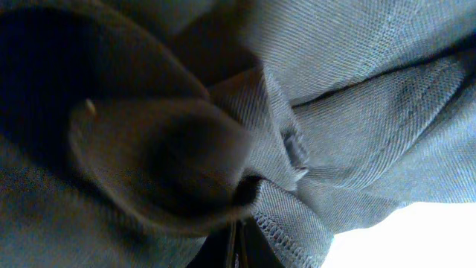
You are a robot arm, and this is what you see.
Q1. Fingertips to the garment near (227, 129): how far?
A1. approximately 4.2 cm

